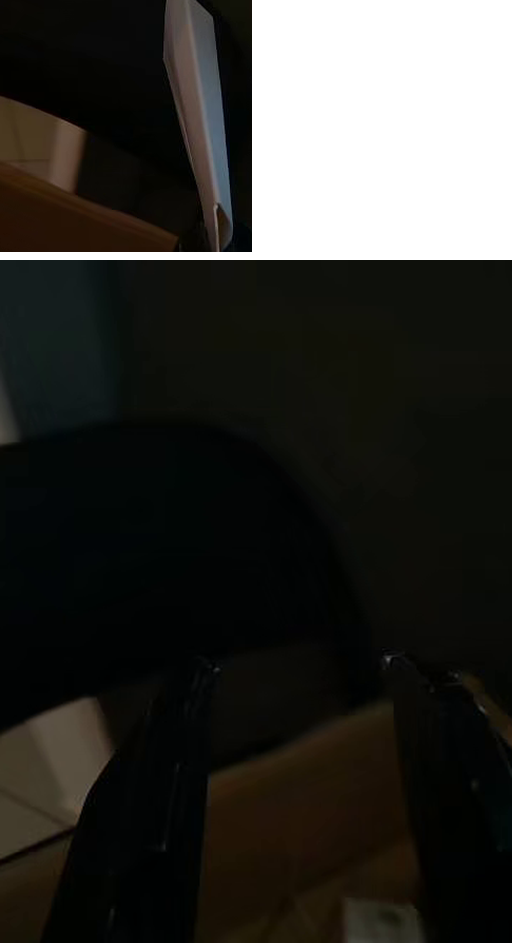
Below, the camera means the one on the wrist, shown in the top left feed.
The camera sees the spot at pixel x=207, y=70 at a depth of 88 mm.
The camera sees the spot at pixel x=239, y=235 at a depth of 79 mm.
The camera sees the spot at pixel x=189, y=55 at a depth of 89 mm.
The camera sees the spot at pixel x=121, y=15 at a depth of 465 mm.
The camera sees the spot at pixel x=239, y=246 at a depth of 77 mm.
